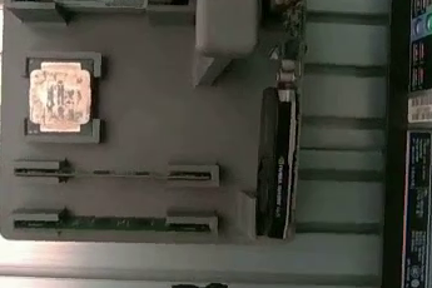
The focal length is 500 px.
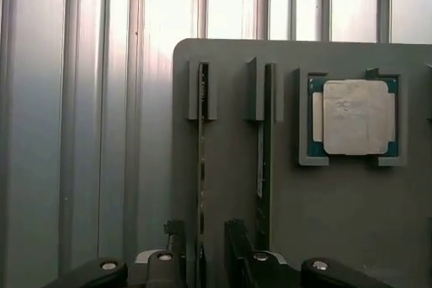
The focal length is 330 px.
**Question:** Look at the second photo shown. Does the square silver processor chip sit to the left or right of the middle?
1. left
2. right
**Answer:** 2.

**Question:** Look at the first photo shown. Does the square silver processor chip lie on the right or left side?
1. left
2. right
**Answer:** 1.

